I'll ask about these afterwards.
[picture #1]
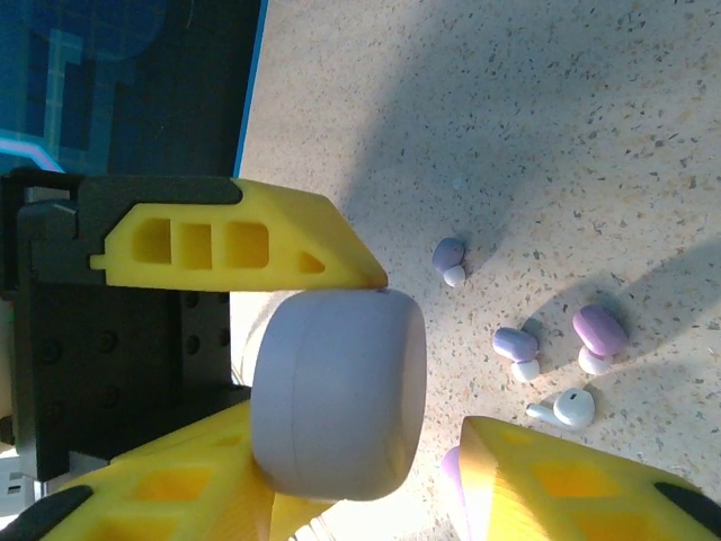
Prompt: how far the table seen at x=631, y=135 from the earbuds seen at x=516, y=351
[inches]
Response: The distance from the table seen at x=631, y=135 to the earbuds seen at x=516, y=351 is 4.0 in.

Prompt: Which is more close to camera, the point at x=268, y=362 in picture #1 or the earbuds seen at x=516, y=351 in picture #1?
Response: For the point at x=268, y=362 in picture #1 versus the earbuds seen at x=516, y=351 in picture #1, closer to the camera is the point at x=268, y=362 in picture #1.

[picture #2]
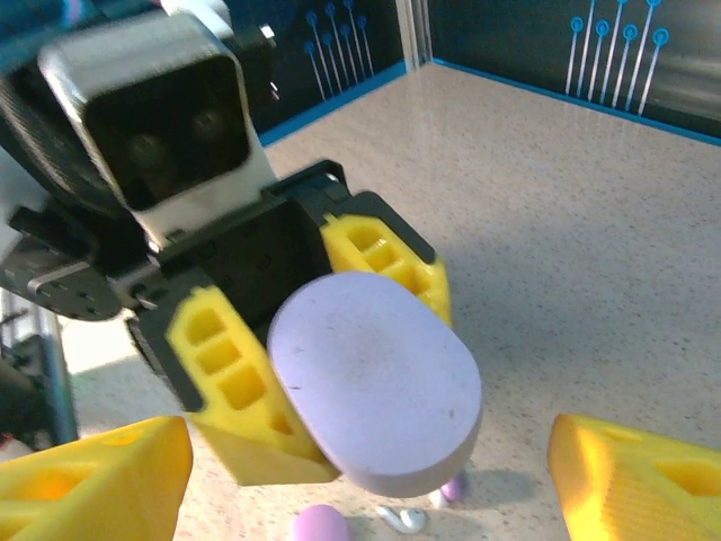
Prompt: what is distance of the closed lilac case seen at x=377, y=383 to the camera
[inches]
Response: Looking through the camera, the closed lilac case seen at x=377, y=383 is about 3.9 in away.

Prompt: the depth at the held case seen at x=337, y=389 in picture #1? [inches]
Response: Measured from the camera, the held case seen at x=337, y=389 in picture #1 is 2.8 in away.

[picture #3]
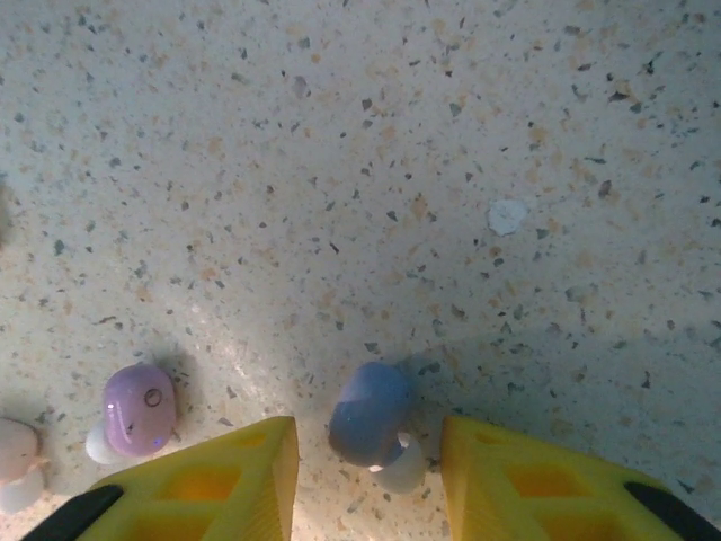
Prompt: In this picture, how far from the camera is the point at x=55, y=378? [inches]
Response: The depth of the point at x=55, y=378 is 4.7 in.

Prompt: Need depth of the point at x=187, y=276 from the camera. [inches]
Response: The range from the camera to the point at x=187, y=276 is 4.4 in.

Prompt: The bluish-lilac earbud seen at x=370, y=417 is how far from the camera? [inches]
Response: Seen from the camera, the bluish-lilac earbud seen at x=370, y=417 lies at a depth of 3.5 in.

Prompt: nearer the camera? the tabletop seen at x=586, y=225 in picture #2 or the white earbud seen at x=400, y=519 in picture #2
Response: From the camera's viewpoint, the closer of the tabletop seen at x=586, y=225 in picture #2 and the white earbud seen at x=400, y=519 in picture #2 is the white earbud.

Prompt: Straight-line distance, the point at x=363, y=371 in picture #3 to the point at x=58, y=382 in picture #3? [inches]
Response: The estimated distance from the point at x=58, y=382 in picture #3 to the point at x=363, y=371 in picture #3 is 3.4 in.

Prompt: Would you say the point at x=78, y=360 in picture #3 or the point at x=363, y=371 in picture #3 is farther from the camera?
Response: For the point at x=78, y=360 in picture #3 versus the point at x=363, y=371 in picture #3, the deeper object is the point at x=78, y=360 in picture #3.

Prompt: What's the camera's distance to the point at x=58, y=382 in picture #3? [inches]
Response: From the look of it, the point at x=58, y=382 in picture #3 is 4.7 in from the camera.

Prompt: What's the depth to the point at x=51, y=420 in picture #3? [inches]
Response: From the lens, the point at x=51, y=420 in picture #3 is about 4.7 in away.

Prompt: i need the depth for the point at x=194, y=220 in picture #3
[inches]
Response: The photo places the point at x=194, y=220 in picture #3 at a depth of 4.3 in.

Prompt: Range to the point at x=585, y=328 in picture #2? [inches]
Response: In camera coordinates, the point at x=585, y=328 in picture #2 has a depth of 14.4 in.

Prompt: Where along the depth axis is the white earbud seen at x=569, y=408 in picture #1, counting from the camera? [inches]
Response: The white earbud seen at x=569, y=408 in picture #1 is at a depth of 7.1 in.

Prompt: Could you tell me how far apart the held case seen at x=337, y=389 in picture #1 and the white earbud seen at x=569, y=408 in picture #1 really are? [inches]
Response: The 3D distance between the held case seen at x=337, y=389 in picture #1 and the white earbud seen at x=569, y=408 in picture #1 comes to 5.8 in.

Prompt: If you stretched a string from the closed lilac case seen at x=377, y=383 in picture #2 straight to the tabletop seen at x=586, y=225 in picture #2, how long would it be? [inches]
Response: The closed lilac case seen at x=377, y=383 in picture #2 and the tabletop seen at x=586, y=225 in picture #2 are 16.4 in apart.

